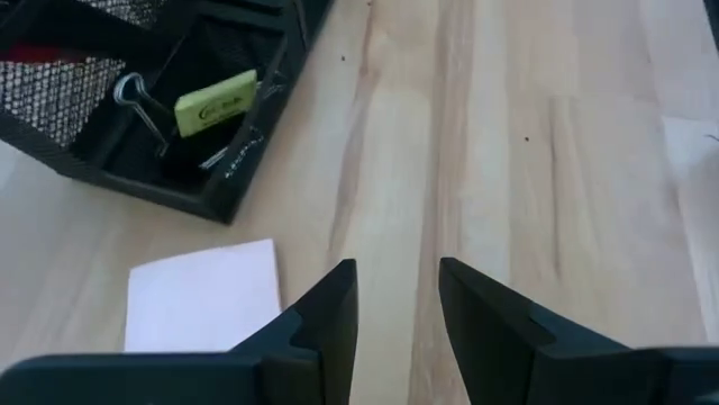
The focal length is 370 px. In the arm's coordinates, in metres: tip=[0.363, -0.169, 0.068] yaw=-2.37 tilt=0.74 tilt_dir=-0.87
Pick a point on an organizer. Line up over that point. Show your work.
Organizer: at (75, 43)
Going straight down, the gripper lands at: (375, 303)
Error right in the picture ≈ -0.120 m
Error up in the picture ≈ 0.087 m
Picture right, in the arm's axes = (cos(yaw), sin(yaw)) = (cos(-2.37), sin(-2.37)) = (-0.717, -0.697)
Picture up, in the arm's axes = (-sin(yaw), cos(yaw)) = (0.697, -0.717)
Move = error right × picture right + error up × picture up = -0.120 × (-0.717, -0.697) + 0.087 × (0.697, -0.717) = (0.147, 0.021) m
Target = tip + move = (0.363, -0.169) + (0.147, 0.021) = (0.510, -0.148) m
Distance to move = √(0.147² + 0.021²) = 0.148 m
Lined up before moving (within 0.02 m)? 0.148 ≥ 0.02, so no
